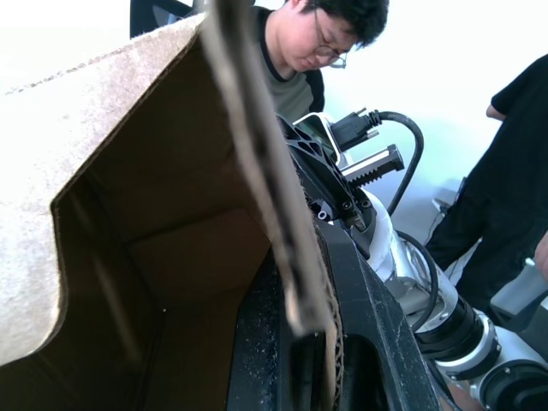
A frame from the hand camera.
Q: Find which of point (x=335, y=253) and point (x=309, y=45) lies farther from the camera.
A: point (x=309, y=45)
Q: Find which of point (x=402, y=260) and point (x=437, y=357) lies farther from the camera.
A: point (x=437, y=357)
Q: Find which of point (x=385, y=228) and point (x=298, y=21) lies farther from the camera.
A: point (x=298, y=21)
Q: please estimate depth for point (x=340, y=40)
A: 80.2 cm
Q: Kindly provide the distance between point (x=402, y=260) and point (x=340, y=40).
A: 70.3 cm
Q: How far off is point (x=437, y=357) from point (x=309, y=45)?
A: 74.0 cm
